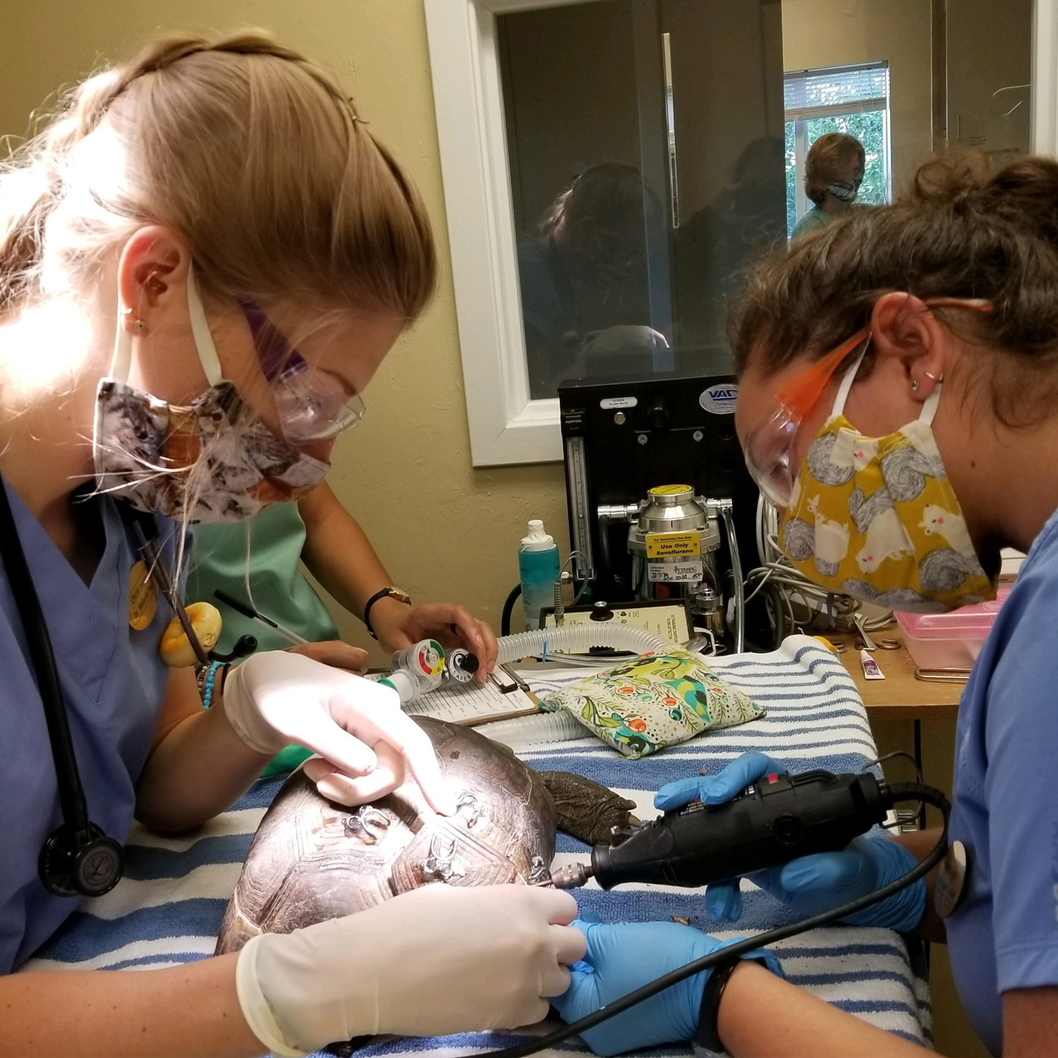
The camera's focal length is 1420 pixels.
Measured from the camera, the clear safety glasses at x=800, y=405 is 847 mm away.
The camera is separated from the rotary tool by 828 mm.
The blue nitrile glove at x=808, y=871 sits 841 mm from the camera.
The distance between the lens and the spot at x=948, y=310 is 780 mm.
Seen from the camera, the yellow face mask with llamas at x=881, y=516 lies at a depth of 834 mm.
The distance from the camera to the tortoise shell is 872 mm.
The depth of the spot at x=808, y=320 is 838 mm.
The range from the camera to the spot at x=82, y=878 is 841 mm.
